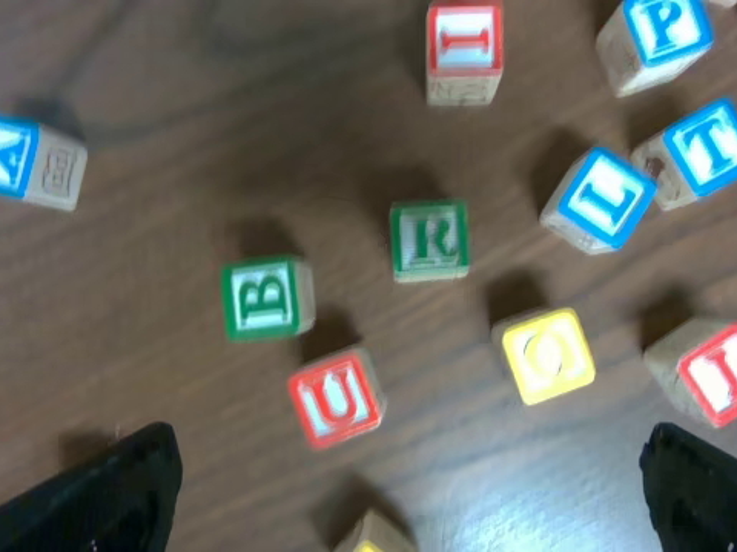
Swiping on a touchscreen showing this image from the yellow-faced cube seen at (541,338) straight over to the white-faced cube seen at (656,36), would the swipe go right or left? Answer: right
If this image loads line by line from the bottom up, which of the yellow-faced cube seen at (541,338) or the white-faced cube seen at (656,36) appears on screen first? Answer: the yellow-faced cube
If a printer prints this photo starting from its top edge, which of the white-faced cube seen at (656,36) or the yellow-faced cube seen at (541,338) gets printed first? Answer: the white-faced cube
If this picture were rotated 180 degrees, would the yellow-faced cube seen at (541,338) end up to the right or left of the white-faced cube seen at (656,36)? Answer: right
